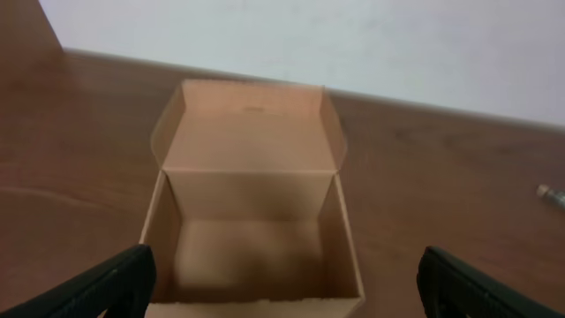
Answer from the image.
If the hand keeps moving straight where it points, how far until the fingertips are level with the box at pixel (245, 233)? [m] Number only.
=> 0.220
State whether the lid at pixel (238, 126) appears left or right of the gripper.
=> left
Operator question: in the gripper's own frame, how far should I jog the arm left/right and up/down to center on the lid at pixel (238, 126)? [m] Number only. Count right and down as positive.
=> -0.061, 0.056
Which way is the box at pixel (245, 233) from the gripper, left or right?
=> left
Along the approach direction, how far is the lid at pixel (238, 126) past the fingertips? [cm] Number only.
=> 28.9
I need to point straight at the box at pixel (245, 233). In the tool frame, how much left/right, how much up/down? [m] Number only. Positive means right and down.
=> -0.050, 0.177
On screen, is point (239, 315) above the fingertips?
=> no
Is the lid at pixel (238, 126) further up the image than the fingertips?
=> yes
